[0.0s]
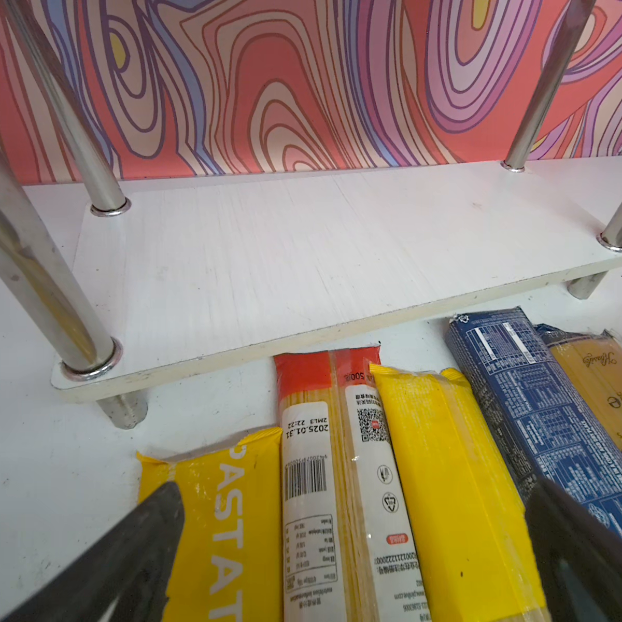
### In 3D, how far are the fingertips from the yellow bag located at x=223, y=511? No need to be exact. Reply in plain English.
It measures 0.14m.

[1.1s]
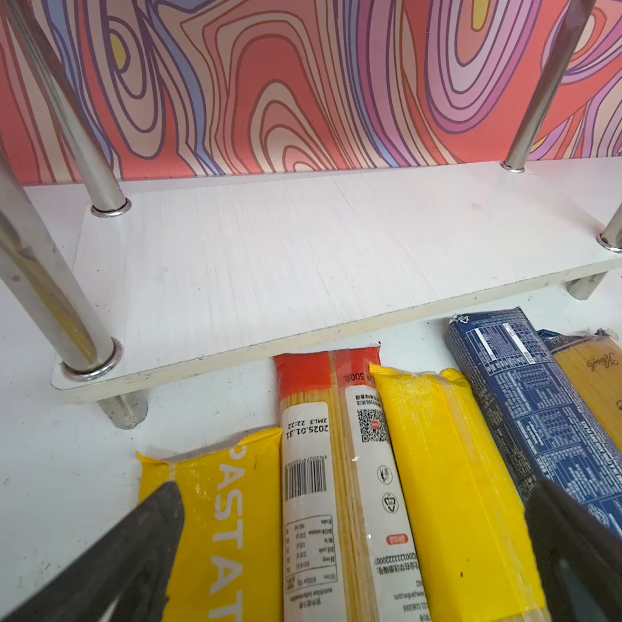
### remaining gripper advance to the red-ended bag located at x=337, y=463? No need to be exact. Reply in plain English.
About 0.09m along the axis.

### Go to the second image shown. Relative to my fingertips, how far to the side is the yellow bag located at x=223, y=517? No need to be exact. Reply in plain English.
I'd say 0.07m to the left.

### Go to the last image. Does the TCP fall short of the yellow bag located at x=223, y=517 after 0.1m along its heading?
No

